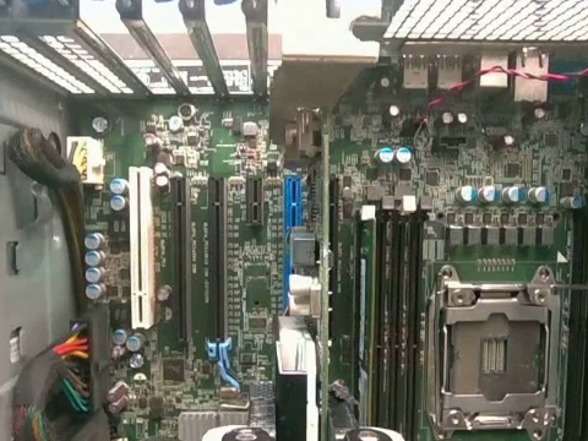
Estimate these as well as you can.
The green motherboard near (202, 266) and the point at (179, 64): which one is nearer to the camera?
Out of the green motherboard near (202, 266) and the point at (179, 64), closest to the camera is the point at (179, 64).
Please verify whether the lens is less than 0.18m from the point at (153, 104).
No.
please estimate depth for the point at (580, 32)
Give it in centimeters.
In this image, the depth of the point at (580, 32) is roughly 22.7cm.
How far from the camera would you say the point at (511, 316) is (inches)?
The distance from the camera to the point at (511, 316) is 10.6in.
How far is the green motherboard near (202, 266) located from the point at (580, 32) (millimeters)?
The distance from the green motherboard near (202, 266) to the point at (580, 32) is 216mm.
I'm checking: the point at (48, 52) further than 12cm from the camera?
Yes.
